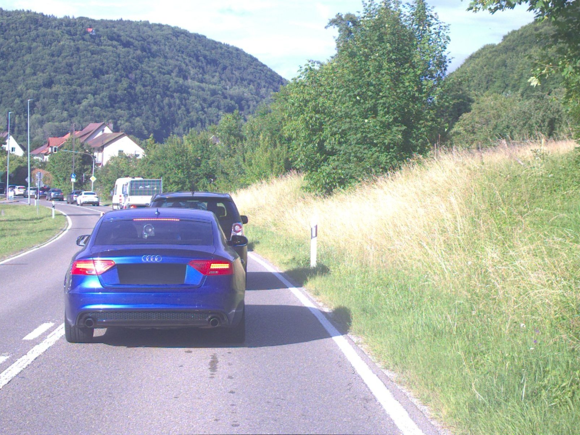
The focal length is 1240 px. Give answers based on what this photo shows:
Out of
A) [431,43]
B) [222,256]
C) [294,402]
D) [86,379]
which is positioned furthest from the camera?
[431,43]

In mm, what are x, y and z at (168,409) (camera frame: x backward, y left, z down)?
(-8870, 870, 1366)

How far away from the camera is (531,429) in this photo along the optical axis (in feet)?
23.5

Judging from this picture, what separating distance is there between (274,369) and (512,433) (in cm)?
407

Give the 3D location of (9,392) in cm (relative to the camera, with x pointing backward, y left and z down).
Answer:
(-956, 216, 134)

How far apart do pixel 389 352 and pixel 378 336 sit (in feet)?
4.30

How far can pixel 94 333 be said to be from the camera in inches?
484

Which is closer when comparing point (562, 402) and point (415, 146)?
point (562, 402)

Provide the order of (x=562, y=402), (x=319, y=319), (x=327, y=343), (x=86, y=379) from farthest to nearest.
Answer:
(x=319, y=319)
(x=327, y=343)
(x=86, y=379)
(x=562, y=402)

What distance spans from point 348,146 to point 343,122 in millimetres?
1313

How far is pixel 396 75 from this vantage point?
146 feet

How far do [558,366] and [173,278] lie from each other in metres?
4.19

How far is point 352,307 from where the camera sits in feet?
53.9

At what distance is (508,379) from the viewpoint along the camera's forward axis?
8.81 metres

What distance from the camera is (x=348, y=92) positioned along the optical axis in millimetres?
47438

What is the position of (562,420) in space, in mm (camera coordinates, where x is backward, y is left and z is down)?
(-7503, -1641, 1215)

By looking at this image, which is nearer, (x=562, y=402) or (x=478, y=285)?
(x=562, y=402)

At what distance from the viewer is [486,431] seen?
7723mm

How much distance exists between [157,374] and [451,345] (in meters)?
2.75

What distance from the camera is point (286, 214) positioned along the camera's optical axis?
4597cm

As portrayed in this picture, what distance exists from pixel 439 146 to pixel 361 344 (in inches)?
1338

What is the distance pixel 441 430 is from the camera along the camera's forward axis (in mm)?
8268
